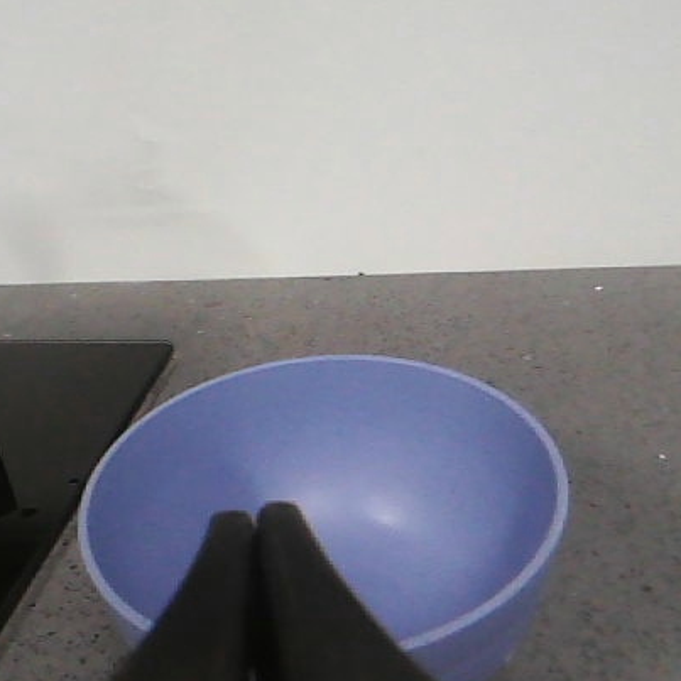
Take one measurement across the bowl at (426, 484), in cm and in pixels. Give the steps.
True size ≈ 14.6 cm
Edges: (93, 473), (555, 547)
Apparent size = √((555 − 93)² + (547 − 473)²) = 468 px
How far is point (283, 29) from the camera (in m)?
0.506
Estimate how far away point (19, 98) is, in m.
0.556
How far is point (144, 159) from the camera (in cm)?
56.1
